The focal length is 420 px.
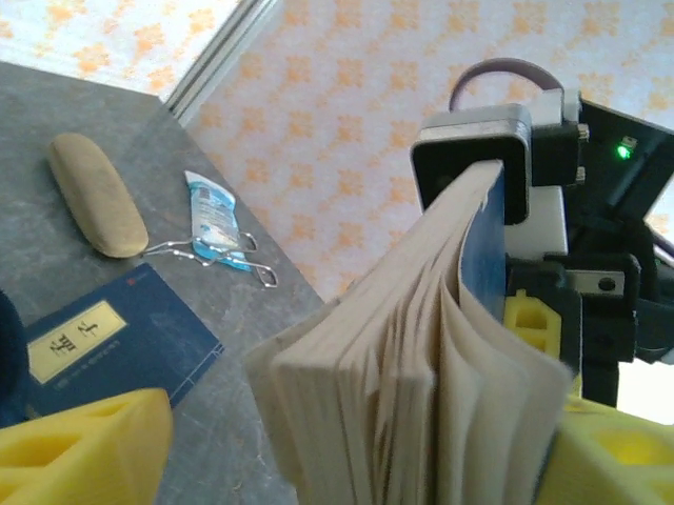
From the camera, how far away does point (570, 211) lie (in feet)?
0.735

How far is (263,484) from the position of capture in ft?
1.315

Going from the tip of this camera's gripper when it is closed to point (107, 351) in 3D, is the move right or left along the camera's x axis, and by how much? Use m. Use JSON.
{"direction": "left", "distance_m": 0.193}

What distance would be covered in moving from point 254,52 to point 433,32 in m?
0.318

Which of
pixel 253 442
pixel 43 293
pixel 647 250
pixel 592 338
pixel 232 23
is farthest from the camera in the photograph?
pixel 232 23

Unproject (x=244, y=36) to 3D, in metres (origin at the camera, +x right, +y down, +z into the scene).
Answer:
(-0.155, -0.388, 0.734)

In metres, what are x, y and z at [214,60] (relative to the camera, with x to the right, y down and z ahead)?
(-0.214, -0.351, 0.749)

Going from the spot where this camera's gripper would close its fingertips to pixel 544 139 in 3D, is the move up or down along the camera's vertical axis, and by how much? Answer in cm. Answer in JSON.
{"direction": "up", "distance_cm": 7.7}

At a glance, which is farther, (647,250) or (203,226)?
(203,226)

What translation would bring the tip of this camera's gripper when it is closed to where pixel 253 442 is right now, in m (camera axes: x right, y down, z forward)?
(-0.082, 0.159, 0.329)

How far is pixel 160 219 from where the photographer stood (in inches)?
21.26

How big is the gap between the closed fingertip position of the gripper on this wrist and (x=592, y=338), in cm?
13.4

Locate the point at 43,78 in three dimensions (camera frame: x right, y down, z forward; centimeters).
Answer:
(-38.2, -23.2, 54.3)

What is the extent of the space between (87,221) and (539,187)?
418mm

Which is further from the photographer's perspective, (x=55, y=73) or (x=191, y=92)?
(x=191, y=92)

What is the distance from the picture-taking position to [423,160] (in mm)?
165

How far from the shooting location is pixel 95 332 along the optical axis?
0.355 meters

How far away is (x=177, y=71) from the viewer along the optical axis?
0.738 meters

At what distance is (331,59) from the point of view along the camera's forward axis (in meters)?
0.710

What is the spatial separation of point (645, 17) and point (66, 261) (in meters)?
0.780

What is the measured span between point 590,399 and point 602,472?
0.454ft

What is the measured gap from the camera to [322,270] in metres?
0.795

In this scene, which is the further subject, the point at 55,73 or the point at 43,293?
the point at 55,73

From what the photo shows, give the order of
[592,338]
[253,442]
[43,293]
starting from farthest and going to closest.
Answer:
[253,442]
[43,293]
[592,338]

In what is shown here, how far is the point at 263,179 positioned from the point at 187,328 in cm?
42.4

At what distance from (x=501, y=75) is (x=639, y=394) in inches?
21.09

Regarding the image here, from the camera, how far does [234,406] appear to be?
0.436 metres
